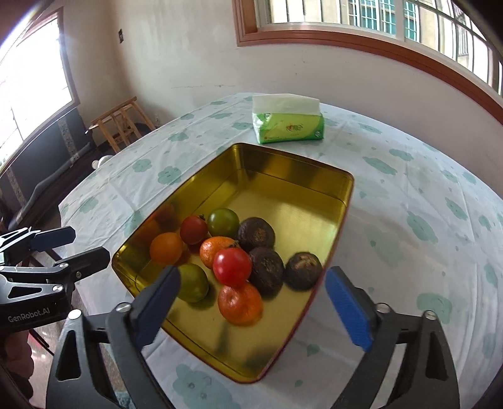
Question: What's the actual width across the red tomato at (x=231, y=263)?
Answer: 3.0 centimetres

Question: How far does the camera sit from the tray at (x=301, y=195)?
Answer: 25.7 centimetres

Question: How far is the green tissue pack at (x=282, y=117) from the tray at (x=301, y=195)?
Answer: 16.7 centimetres

